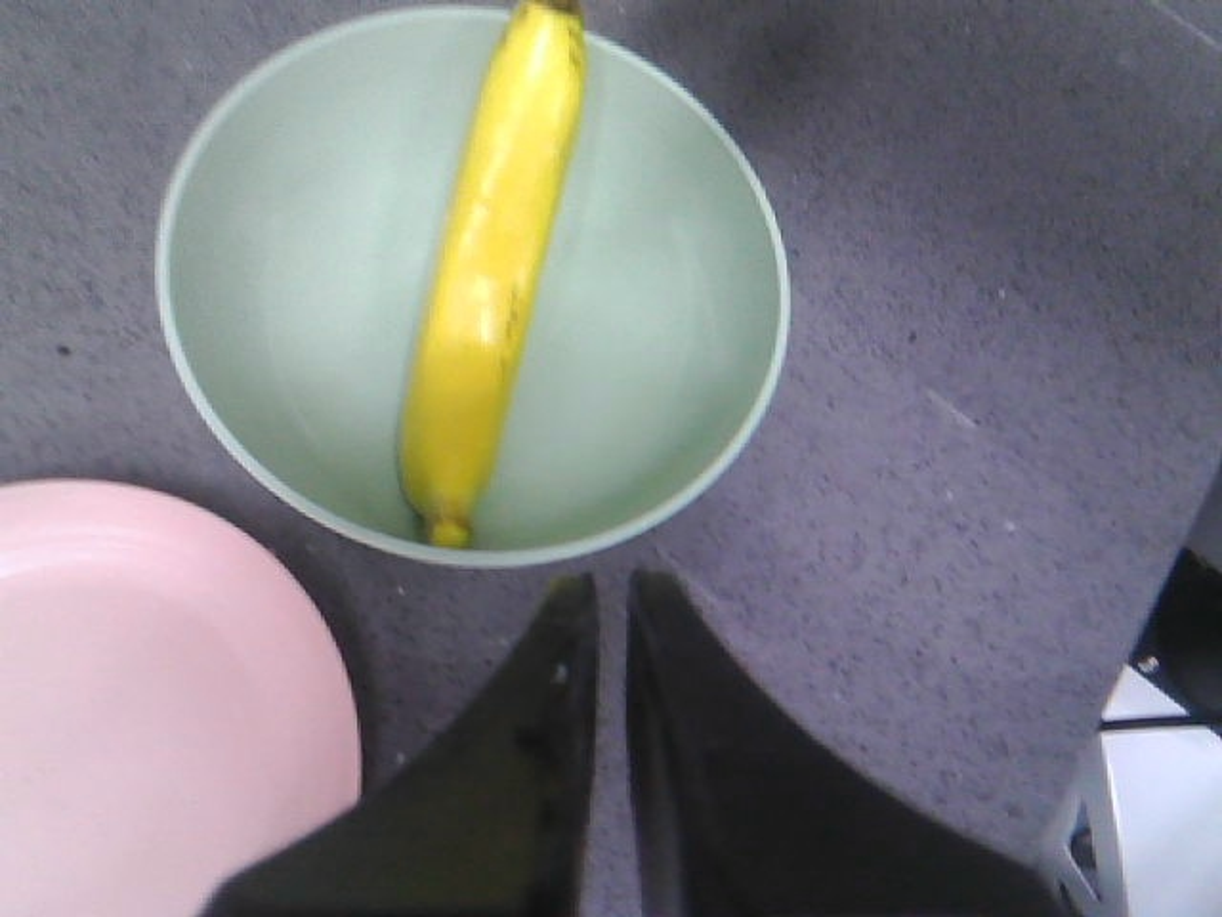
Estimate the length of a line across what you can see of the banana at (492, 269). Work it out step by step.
True span ~ 3.6 cm
Opposite edges: (438, 256), (538, 281)
Span in pixels = sqrt((538 - 438)**2 + (281 - 256)**2) = 103 px
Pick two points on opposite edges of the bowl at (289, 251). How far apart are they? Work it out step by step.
True span ~ 19.2 cm
Opposite edges: (165, 199), (778, 376)
Span in pixels = sqrt((778 - 165)**2 + (376 - 199)**2) = 638 px
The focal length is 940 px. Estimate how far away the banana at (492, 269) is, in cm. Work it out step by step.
Distance = focal length * true span / span in pixels = 940 * 3.6 / 103 = 32.9 cm
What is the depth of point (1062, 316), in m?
0.45
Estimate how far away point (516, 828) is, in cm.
6.1
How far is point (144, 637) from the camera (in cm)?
31.4
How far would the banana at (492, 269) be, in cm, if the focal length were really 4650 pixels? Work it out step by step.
Distance = focal length * true span / span in pixels = 4650 * 3.6 / 103 = 162.5 cm
